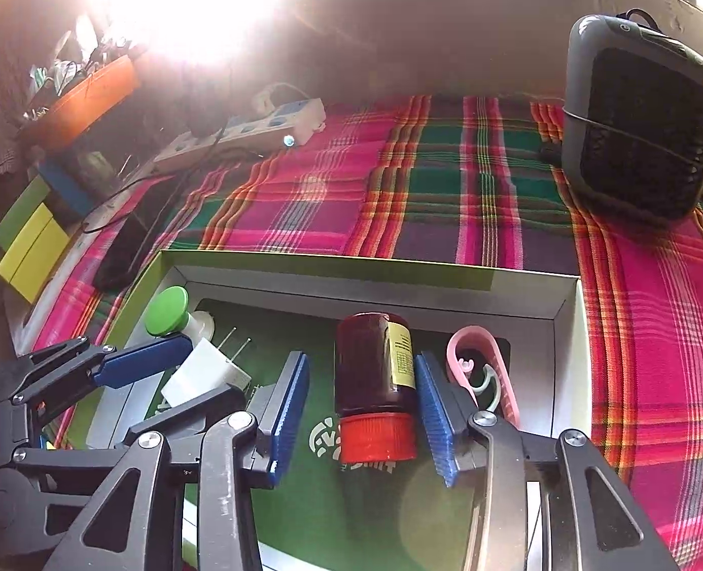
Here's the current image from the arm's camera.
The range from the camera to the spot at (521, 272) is 111 millimetres.
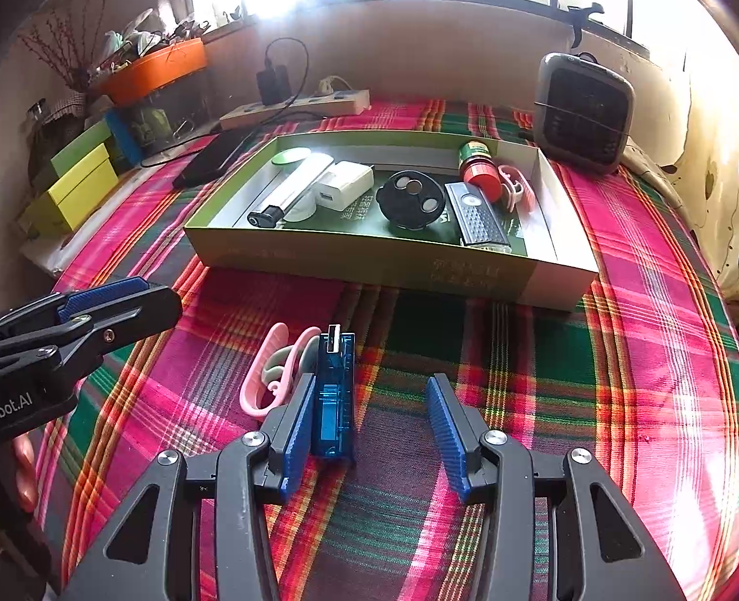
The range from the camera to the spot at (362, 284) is 168 millimetres.
